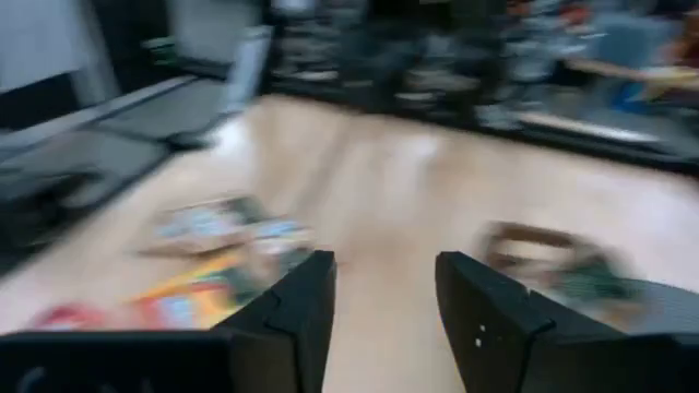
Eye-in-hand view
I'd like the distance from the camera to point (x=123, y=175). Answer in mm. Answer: The depth is 371 millimeters.
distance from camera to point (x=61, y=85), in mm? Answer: Roughly 2068 millimeters.
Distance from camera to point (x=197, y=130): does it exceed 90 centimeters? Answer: No.
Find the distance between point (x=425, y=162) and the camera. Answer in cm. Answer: Around 48.8 centimeters.
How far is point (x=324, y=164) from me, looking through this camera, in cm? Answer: Looks like 44.6 centimeters.
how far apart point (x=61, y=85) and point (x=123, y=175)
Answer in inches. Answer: Close to 91.9 inches.
